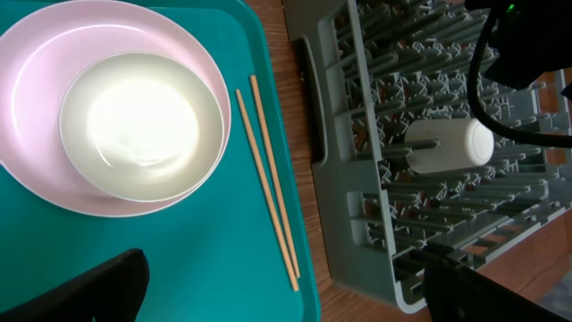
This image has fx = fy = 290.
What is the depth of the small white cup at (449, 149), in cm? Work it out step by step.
True size ≈ 6.6 cm
Edge pixels: (447, 119), (452, 170)
Apparent size = √((452 − 447)² + (170 − 119)²) = 51 px
Depth = focal length × true size ÷ apparent size = 290 × 6.6 ÷ 51 = 37.5 cm
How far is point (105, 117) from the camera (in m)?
0.252
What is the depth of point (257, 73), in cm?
32.6
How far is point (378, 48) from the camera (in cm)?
40.9
